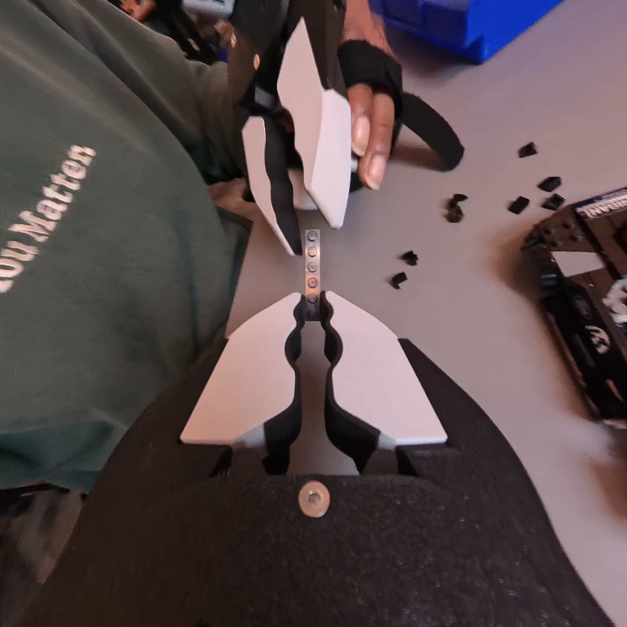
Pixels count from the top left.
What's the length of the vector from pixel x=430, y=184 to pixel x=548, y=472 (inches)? 8.0
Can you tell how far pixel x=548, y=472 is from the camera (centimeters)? 12.8
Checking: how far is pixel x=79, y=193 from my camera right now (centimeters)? 18.7
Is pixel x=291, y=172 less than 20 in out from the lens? Yes
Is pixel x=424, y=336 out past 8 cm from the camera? Yes
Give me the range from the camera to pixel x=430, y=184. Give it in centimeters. 21.7
